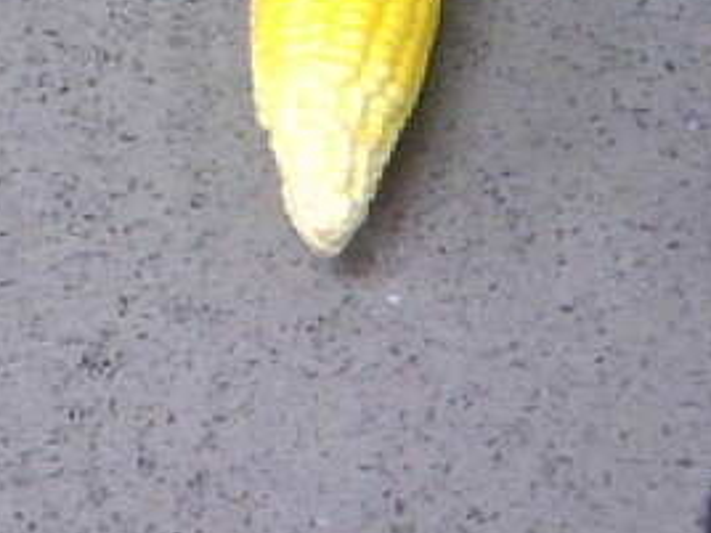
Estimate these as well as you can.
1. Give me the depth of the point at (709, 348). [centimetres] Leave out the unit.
29.0
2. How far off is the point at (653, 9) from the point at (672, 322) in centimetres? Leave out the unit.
9.2
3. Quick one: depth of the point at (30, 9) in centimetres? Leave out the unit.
33.2
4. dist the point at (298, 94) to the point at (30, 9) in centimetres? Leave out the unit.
9.4
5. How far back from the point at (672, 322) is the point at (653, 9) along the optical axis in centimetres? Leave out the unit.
4.8
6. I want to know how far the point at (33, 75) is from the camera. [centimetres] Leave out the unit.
32.1
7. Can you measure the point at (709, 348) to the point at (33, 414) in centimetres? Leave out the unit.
14.6
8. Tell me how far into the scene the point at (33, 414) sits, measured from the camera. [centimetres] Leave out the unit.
27.3
